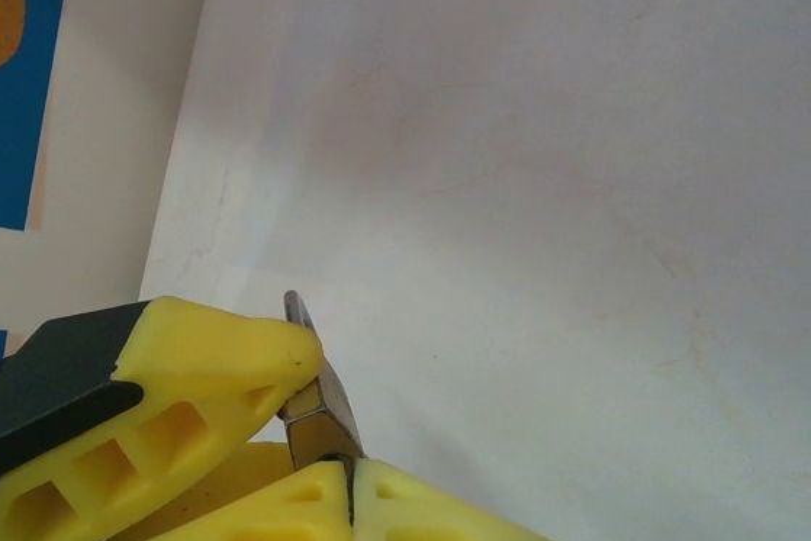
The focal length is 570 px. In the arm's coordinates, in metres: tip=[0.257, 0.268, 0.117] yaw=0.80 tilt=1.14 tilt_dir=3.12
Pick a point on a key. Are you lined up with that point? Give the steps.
Key: at (319, 415)
Going straight down, the gripper lands at: (677, 476)
Gap right in the picture ≈ -0.009 m
Gap up in the picture ≈ 0.014 m
Picture right, in the arm's axes = (cos(yaw), sin(yaw)) = (cos(0.80), sin(0.80)) = (0.697, 0.717)
Picture up, in the arm's axes = (-sin(yaw), cos(yaw)) = (-0.717, 0.697)
Move = gap right · picture right + gap up · picture up = -0.009 · (0.697, 0.717) + 0.014 · (-0.717, 0.697) = (-0.016, 0.003) m
New position = tip + move = (0.257, 0.268) + (-0.016, 0.003) = (0.241, 0.271) m
Distance to move = √((-0.016)² + 0.003²) = 0.016 m
Lined up (within 0.02 m)? 0.016 < 0.02, so yes
